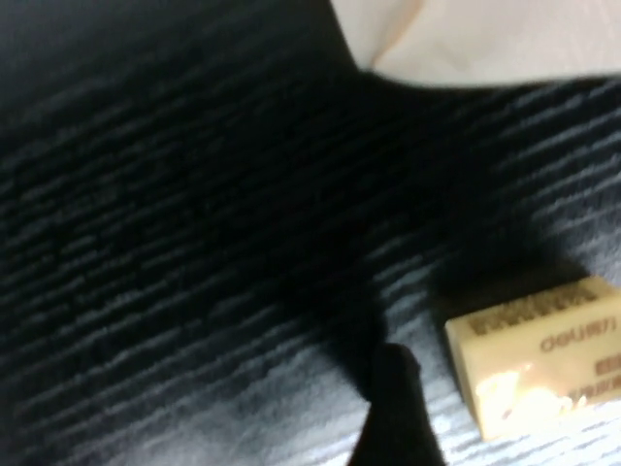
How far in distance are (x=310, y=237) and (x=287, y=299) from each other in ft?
0.045

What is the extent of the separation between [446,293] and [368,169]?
1.20 inches

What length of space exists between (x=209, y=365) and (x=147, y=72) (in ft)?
0.194

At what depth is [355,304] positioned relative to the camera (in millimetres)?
120

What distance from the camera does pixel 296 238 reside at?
11.7 cm

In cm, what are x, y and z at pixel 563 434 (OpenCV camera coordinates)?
(5.5, 4.2, 12.7)

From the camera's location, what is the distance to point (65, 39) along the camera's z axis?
10.8 centimetres

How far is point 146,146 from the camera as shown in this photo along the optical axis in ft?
0.368

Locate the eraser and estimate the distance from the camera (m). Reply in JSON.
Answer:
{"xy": [543, 354], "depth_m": 0.108}

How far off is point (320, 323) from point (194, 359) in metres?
0.027

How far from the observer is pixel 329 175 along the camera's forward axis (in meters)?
0.114

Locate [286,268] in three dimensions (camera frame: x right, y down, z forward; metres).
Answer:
(-0.004, 0.006, 0.118)

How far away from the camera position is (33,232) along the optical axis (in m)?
0.115

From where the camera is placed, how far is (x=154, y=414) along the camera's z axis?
0.404 feet

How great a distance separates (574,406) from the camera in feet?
0.361
